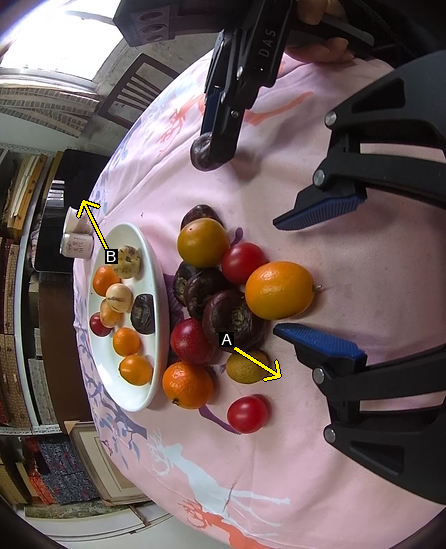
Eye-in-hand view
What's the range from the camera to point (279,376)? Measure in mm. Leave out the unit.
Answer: 133
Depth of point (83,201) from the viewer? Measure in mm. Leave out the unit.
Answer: 1091
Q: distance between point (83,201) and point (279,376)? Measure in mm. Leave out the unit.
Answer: 1482
